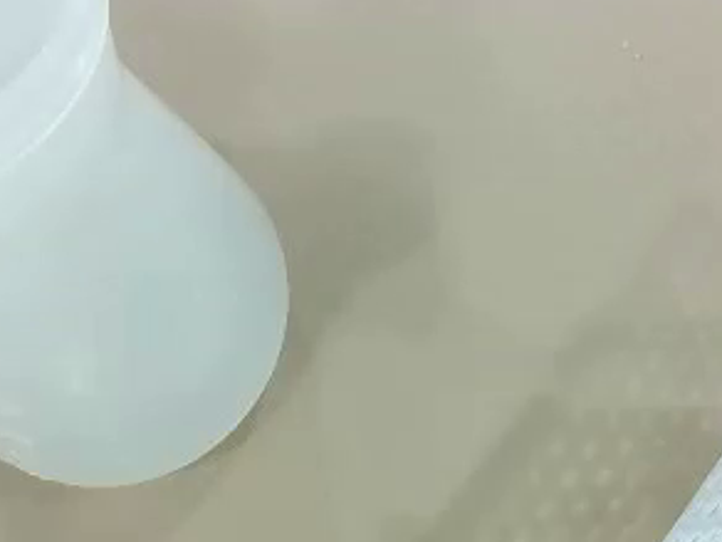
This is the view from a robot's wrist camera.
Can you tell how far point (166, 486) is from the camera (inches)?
9.9 inches
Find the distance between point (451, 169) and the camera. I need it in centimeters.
28.9 centimeters
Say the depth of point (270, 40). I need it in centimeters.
29.5 centimeters
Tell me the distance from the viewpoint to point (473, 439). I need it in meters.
0.266 meters
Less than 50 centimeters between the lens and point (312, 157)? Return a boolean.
True
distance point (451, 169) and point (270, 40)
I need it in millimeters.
74 millimeters
